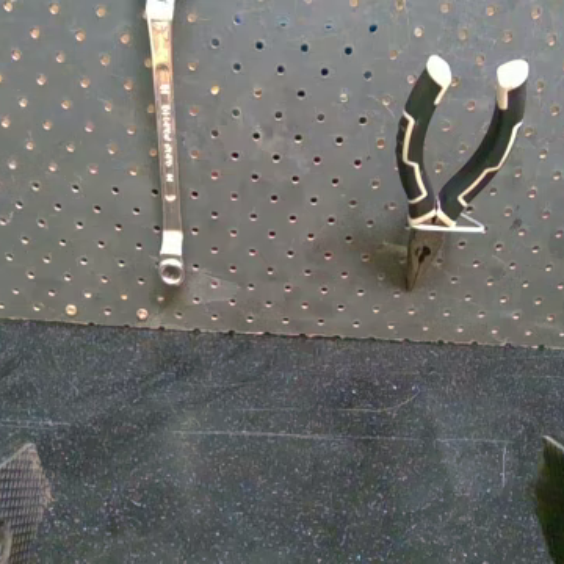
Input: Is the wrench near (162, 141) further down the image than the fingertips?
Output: No.
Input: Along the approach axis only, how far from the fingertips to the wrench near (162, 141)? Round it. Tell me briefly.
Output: 25 cm more.
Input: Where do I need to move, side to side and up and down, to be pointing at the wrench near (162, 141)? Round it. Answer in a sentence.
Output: Move 9 cm to the left and 1 cm up to align with the wrench near (162, 141).
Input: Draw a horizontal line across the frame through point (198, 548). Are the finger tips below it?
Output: No.
